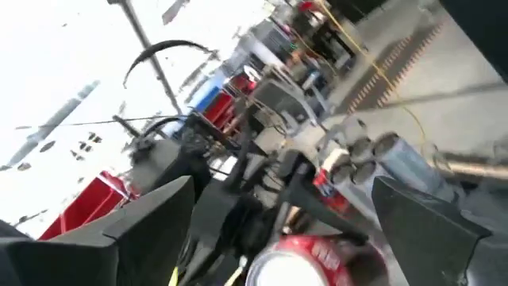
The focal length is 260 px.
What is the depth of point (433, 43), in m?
3.001
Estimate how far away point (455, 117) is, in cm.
188.6
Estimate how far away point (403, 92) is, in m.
2.740
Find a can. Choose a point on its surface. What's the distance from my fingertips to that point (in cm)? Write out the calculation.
Where the fingertips would meet: pixel (282, 189), depth ~ 10.9 cm
Can: pixel (398, 156), depth ~ 42.9 cm
Forward = object depth - fingertip depth = 42.9 - 10.9 = 32.0 cm
Right of the fingertips ~ 22.4 cm
Down from the fingertips ~ -0.1 cm
Distance = sqrt(forward**2 + right**2 + down**2) = sqrt(32.0**2 + 22.4**2 + (-0.1)**2) = 39.1 cm
